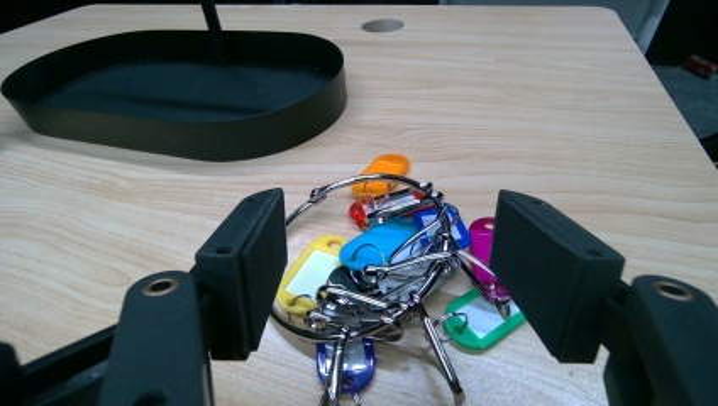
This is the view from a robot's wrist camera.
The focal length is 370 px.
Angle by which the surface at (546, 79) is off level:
0 deg
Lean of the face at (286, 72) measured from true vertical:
86 deg
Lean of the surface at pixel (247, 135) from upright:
3 deg
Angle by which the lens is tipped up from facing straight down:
47 deg
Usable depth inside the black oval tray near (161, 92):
2.8 cm
